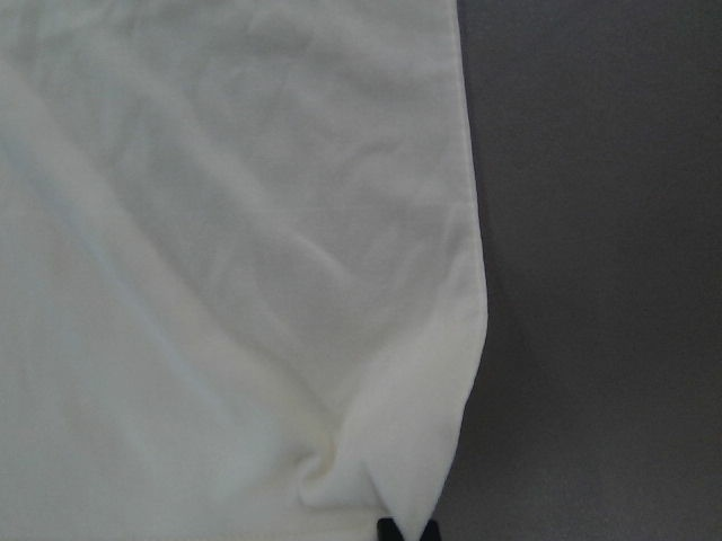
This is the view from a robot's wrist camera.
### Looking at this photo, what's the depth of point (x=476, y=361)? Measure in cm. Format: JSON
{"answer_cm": 17.6}

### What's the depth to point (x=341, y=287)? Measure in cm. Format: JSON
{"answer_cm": 18.0}

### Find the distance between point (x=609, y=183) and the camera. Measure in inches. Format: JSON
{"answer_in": 6.7}

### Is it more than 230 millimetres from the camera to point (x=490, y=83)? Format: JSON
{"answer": false}

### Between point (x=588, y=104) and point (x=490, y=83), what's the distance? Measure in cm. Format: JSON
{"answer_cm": 3.2}

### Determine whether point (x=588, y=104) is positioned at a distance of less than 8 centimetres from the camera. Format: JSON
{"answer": false}

